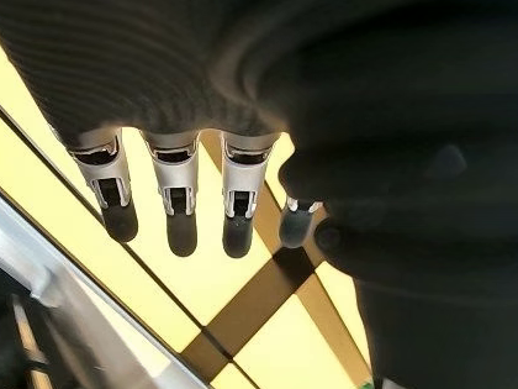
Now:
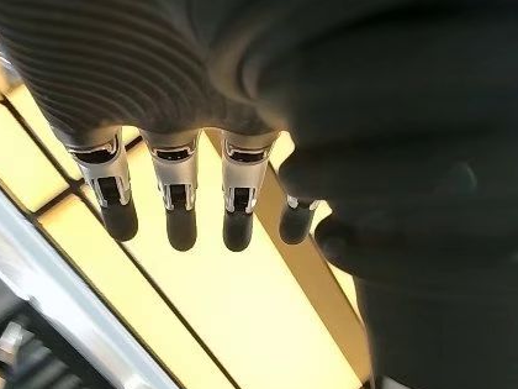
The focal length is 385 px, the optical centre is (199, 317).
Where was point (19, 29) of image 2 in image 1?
on the gripper
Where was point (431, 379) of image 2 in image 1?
on the gripper
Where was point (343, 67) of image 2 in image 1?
on the gripper
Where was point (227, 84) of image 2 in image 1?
on the gripper
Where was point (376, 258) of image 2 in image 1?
on the gripper
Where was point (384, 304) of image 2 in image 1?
on the gripper
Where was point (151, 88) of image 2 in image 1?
on the gripper
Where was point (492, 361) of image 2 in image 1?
on the gripper
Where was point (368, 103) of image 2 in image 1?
on the gripper
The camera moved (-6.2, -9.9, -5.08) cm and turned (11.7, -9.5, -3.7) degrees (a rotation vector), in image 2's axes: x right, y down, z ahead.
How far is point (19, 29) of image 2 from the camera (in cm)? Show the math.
Same point in image 1: it moves with the camera, so can't triangulate
Depth ≈ 6.3 cm
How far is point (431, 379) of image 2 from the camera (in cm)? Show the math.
Same point in image 1: it moves with the camera, so can't triangulate
Depth ≈ 6.8 cm
